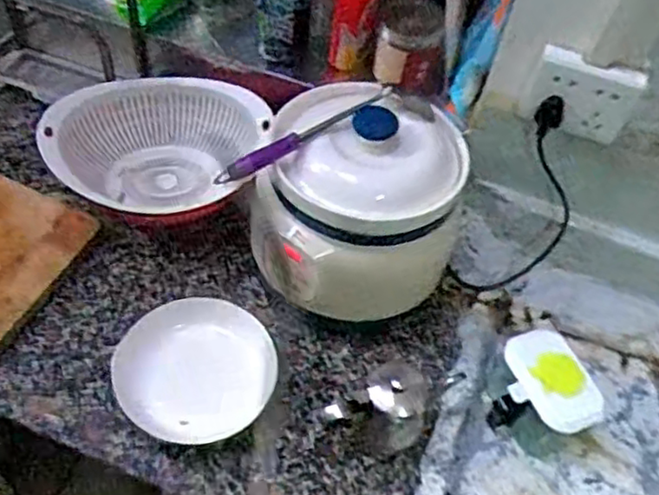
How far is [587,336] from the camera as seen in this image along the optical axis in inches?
34.35

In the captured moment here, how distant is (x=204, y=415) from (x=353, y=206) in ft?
0.871

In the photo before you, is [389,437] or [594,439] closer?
[389,437]

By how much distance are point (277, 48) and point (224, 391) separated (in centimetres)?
43.3

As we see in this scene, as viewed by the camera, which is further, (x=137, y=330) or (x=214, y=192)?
(x=214, y=192)

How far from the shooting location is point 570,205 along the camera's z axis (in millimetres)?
844

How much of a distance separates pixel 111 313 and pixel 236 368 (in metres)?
0.166

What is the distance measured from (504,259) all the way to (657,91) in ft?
0.963

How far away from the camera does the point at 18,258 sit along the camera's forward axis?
79.3 centimetres

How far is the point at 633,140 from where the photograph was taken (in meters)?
0.764

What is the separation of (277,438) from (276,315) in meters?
0.146

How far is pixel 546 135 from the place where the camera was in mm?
769

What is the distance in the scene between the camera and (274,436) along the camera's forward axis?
72.3 cm

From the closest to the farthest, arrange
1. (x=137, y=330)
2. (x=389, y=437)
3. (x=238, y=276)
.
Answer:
(x=389, y=437)
(x=137, y=330)
(x=238, y=276)

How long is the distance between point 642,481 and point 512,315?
233 mm

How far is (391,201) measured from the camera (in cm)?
70.2

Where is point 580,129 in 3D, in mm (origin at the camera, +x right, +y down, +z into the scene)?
(276, -129, 758)

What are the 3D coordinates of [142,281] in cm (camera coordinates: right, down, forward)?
(-22.4, 4.1, 81.5)

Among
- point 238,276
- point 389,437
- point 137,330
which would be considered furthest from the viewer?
point 238,276

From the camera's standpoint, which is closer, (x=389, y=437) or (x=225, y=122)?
(x=389, y=437)

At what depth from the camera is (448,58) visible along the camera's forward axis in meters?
0.857

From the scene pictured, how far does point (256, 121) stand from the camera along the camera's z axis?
0.872 metres

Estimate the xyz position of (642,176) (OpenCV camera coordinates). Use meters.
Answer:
(0.362, -0.082, 0.800)
